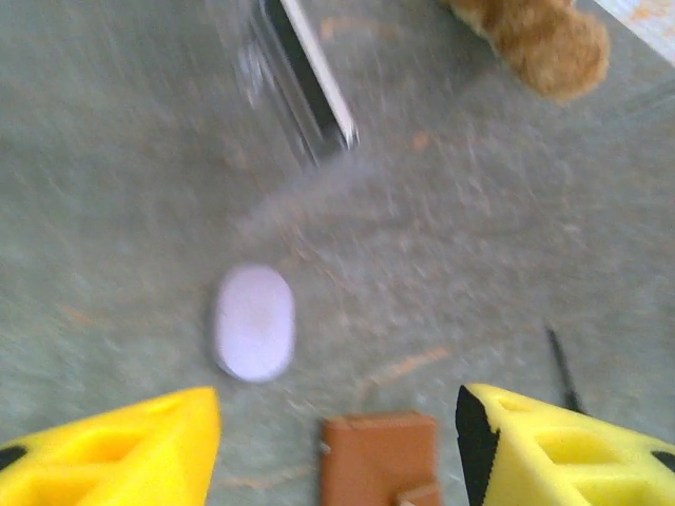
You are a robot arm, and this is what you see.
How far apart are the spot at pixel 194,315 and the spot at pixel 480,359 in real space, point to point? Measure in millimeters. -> 218 mm
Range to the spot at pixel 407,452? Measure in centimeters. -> 25.1 cm
